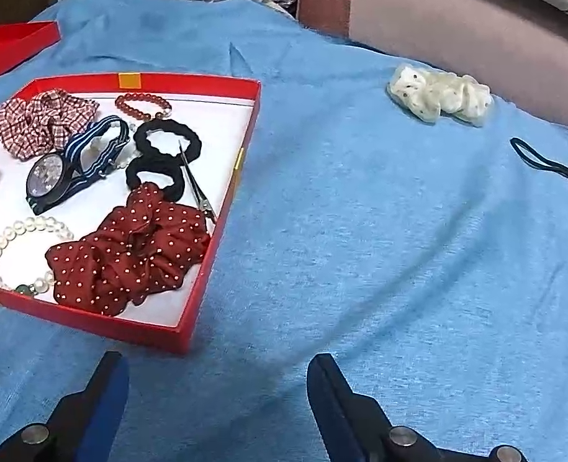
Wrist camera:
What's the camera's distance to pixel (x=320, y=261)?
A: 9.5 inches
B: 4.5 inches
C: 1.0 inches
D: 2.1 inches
A

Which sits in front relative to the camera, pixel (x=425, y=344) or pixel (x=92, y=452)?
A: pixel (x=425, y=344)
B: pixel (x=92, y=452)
B

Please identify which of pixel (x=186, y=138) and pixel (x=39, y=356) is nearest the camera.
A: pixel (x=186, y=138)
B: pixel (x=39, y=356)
B

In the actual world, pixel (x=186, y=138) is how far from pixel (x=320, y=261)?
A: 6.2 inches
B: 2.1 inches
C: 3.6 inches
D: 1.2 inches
A

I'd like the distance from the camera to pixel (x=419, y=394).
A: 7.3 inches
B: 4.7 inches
A

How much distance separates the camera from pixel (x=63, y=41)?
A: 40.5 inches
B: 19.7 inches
B

